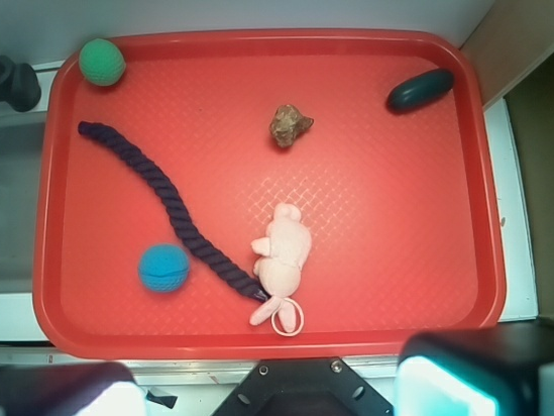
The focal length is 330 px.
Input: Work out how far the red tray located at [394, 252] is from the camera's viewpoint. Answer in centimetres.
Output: 29.9
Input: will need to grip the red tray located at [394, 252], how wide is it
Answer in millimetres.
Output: 409
